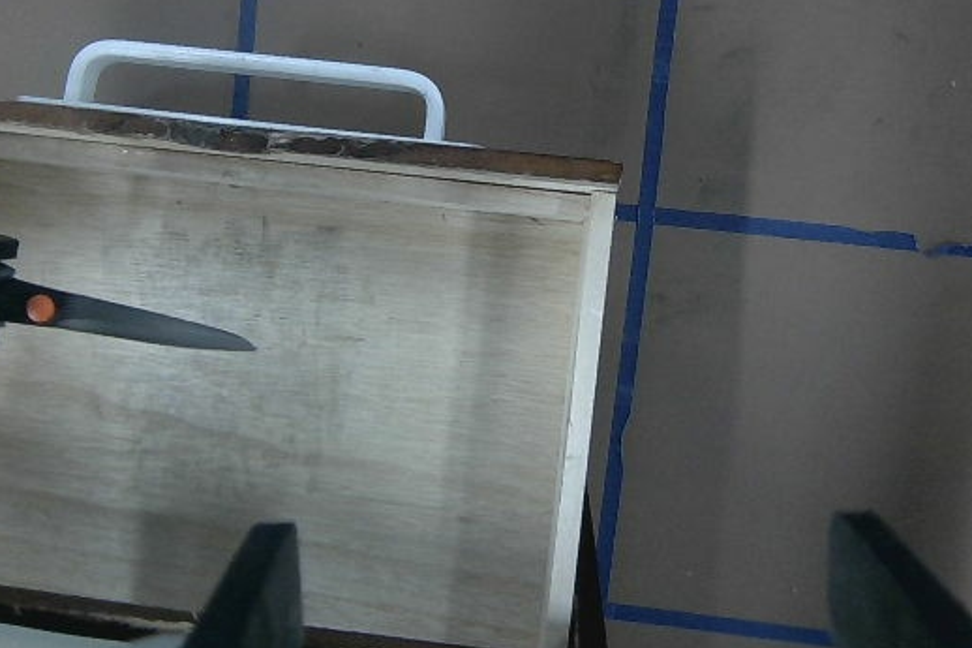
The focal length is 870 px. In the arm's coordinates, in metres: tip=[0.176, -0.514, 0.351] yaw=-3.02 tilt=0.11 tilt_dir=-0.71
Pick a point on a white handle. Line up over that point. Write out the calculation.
White handle: pixel (100, 55)
Spot straight below the gripper: (561, 335)
Error right in the image ≈ -0.203 m
Error up in the image ≈ 0.130 m
Image right, in the arm's axes = (cos(yaw), sin(yaw)) = (cos(-3.02), sin(-3.02)) = (-0.993, -0.121)
Image up, in the arm's axes = (-sin(yaw), cos(yaw)) = (0.121, -0.993)
Move = error right × image right + error up × image up = -0.203 × (-0.993, -0.121) + 0.130 × (0.121, -0.993) = (0.217, -0.105) m
New position = tip + move = (0.176, -0.514) + (0.217, -0.105) = (0.393, -0.619) m
Distance to move = √(0.217² + (-0.105)²) = 0.241 m
Lined up already (within 0.02 m)? 0.241 ≥ 0.02, so no
